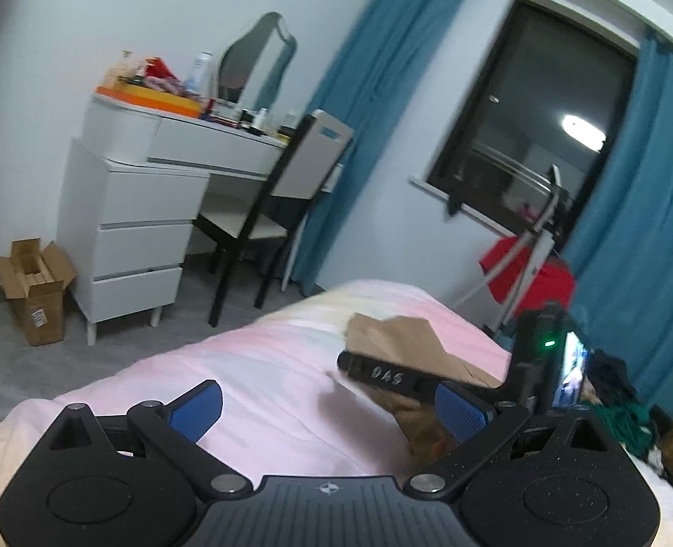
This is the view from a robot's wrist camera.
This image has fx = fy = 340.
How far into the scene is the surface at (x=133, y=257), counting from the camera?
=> Roughly 34.2 inches
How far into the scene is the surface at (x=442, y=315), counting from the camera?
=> Roughly 22.5 inches
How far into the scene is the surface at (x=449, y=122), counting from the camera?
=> Roughly 61.4 inches
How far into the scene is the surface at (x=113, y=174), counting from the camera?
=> Roughly 26.4 inches
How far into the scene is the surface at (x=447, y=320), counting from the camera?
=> Roughly 22.3 inches
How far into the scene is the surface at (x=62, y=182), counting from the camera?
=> Roughly 32.1 inches
